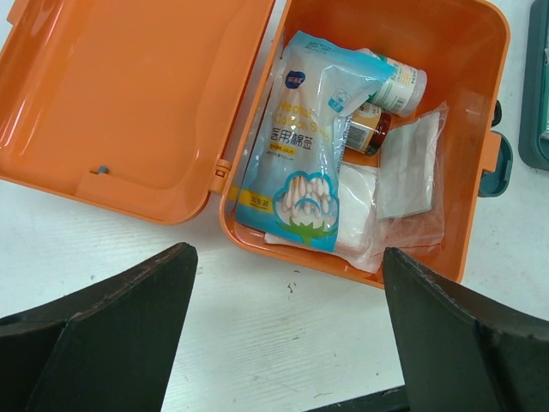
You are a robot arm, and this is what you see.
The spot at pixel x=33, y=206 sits 318 millimetres from the camera.
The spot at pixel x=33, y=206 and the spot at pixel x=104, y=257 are 72 millimetres apart.
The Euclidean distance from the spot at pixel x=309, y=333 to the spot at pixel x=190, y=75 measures 232 millimetres.
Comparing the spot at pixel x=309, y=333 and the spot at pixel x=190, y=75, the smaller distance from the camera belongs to the spot at pixel x=190, y=75.
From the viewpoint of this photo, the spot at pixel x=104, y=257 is 319 millimetres away.
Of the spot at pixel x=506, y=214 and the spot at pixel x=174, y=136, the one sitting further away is the spot at pixel x=506, y=214.
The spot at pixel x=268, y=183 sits 311 millimetres from the camera.
